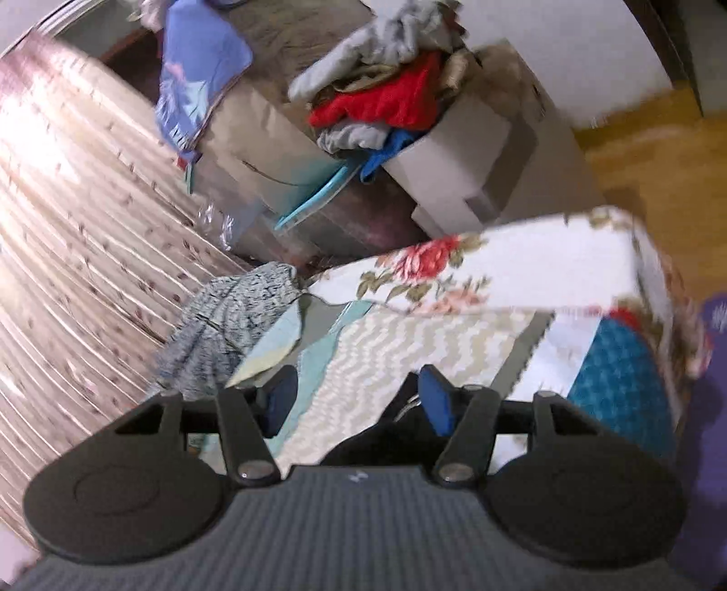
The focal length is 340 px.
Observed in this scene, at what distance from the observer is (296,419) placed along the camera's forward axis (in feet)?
1.236

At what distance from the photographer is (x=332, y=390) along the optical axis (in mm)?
353

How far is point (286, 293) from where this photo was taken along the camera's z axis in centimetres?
66.6

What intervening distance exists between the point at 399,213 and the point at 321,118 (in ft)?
0.757

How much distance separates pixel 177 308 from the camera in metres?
1.201

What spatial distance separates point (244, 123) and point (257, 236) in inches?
18.81

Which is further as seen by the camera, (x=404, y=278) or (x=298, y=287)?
(x=298, y=287)

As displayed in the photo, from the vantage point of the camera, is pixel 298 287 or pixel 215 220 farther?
pixel 215 220

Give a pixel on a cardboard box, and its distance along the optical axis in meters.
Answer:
(468, 150), 0.405 meters

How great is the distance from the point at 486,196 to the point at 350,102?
0.719 feet

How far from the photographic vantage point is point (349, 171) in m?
0.536

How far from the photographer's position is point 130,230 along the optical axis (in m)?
1.100

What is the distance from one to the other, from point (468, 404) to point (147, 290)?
1.352 metres

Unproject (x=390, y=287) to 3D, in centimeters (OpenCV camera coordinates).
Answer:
(3.9, -0.7, 39.9)

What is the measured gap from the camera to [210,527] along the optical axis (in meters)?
0.041

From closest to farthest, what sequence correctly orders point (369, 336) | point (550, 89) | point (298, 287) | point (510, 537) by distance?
point (510, 537), point (369, 336), point (298, 287), point (550, 89)

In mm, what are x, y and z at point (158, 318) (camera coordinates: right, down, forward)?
(-782, 96, 1158)

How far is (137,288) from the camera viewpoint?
1.115 m
